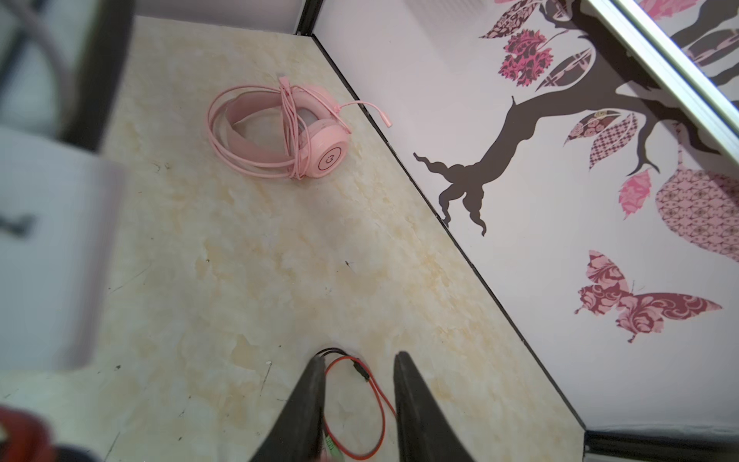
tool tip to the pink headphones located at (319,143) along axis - 36 centimeters
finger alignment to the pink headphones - Left: 6 centimeters, then up: 0 centimeters
